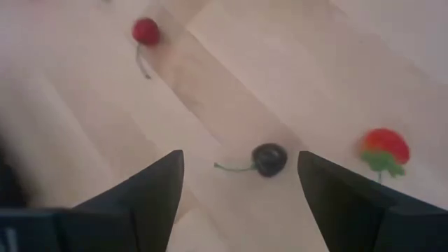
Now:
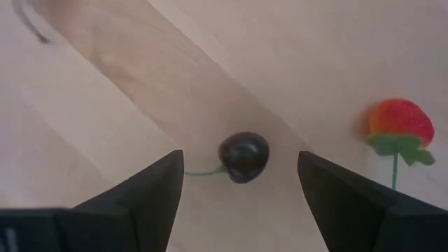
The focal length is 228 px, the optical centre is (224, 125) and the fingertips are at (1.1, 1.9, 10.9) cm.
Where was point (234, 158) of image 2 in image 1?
[262, 160]
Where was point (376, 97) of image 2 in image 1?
[369, 127]
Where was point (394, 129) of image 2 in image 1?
[381, 150]
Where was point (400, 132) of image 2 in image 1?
[385, 152]
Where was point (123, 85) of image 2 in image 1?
[191, 106]
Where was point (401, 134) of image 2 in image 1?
[386, 154]
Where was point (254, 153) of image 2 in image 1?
[276, 157]
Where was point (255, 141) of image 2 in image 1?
[278, 149]
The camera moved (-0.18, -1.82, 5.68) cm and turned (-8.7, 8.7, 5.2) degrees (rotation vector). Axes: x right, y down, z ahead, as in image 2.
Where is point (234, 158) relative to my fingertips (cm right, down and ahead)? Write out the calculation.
Same point in image 1: (262, 160)
Lens distortion: small
Corrected for the turn = (262, 160) rotated by (8.7, -8.7, -5.2) degrees = (228, 123)
Shift in y = 123 - 158 = -35 px
Pixels from centre = 123 - 125 = -2 px
Depth = (focal length * move down - pixels from centre * move ahead) / shift = (228 * (-1.82) - (-2) * 5.68) / (-35) = (-414.96 - (-11.36)) / (-35) = -403.6 / (-35) = 11.5 cm
Right of the camera = (x - centre x) * depth / focal length = (234 - 224) * 11.5 / 228 = 0.5 cm
Down from the camera = (y - centre y) * depth / focal length = (158 - 125) * 11.5 / 228 = 1.7 cm
Offset = (right, down, depth) - fingertips = (0.5, 1.7, 11.5) - (1.1, 1.9, 10.9) = (-0.6, -0.2, 0.6) cm
If I closed now, would that point be between the fingertips? maybe
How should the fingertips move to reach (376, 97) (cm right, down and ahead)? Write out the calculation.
Same point in image 1: (369, 127)
Lens distortion: small
Corrected for the turn = (369, 127) rotated by (8.7, -8.7, -5.2) degrees = (324, 82)
Shift in x = 324 - 376 = -52 px
Pixels from centre = 324 - 224 = 100 px
Depth = (focal length * move right - pixels from centre * move ahead) / shift = (228 * (-0.18) - 100 * 5.68) / (-52) = (-41.04 - 568) / (-52) = -609.04 / (-52) = 11.7 cm
Right of the camera = (x - centre x) * depth / focal length = (376 - 224) * 11.7 / 228 = 7.8 cm
Down from the camera = (y - centre y) * depth / focal length = (97 - 125) * 11.7 / 228 = -1.4 cm
Offset = (right, down, depth) - fingertips = (7.8, -1.4, 11.7) - (1.1, 1.9, 10.9) = (6.7, -3.3, 0.8) cm
If I closed now, would that point be between the fingertips? no
